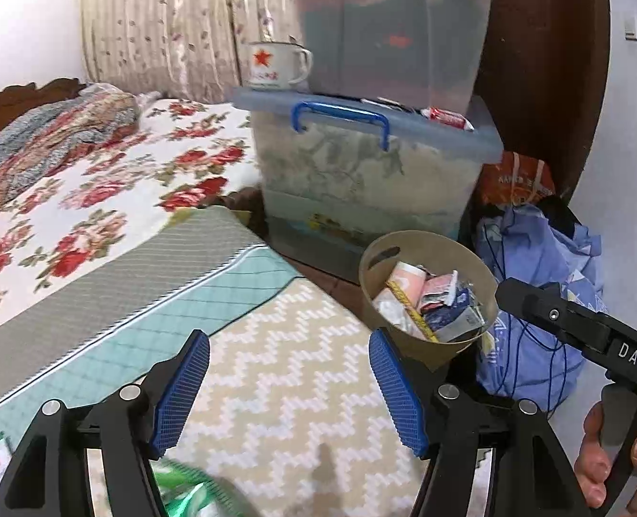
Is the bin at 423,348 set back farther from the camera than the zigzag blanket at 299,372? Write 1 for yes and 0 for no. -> 1
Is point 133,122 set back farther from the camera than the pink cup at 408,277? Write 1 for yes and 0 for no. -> 1
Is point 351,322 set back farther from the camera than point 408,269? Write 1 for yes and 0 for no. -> 0
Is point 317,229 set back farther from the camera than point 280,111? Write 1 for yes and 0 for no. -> 1
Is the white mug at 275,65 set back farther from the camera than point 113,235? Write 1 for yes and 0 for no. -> 0
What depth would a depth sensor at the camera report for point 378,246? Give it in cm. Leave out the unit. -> 44.8
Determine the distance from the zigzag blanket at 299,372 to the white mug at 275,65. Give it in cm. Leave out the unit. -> 46.0
